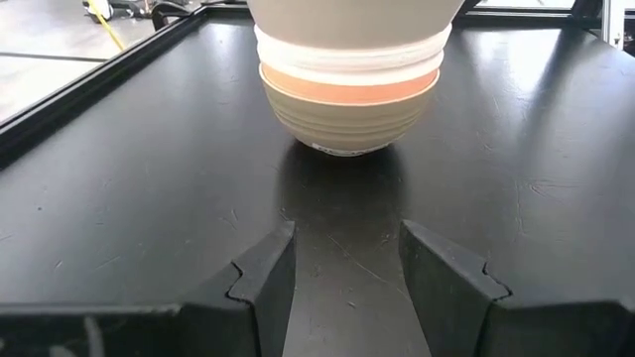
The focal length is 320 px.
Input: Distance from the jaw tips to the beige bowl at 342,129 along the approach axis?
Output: About 143 millimeters, forward only.
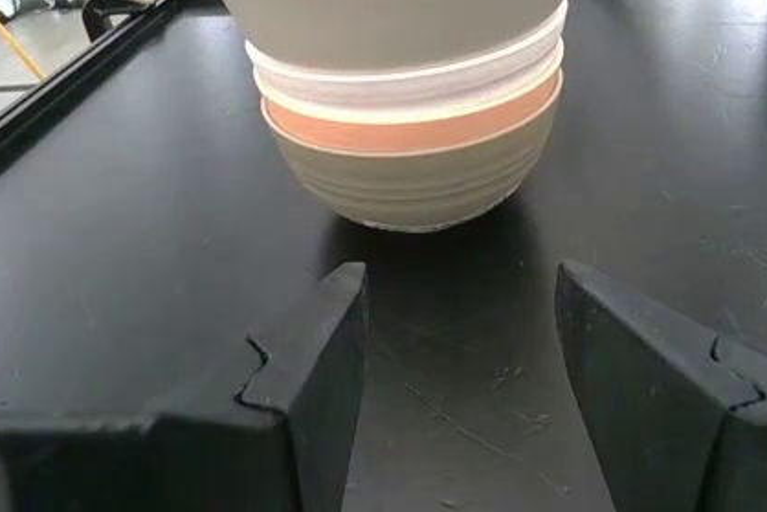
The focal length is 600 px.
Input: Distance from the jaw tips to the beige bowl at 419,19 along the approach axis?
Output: About 122 millimeters, forward only.
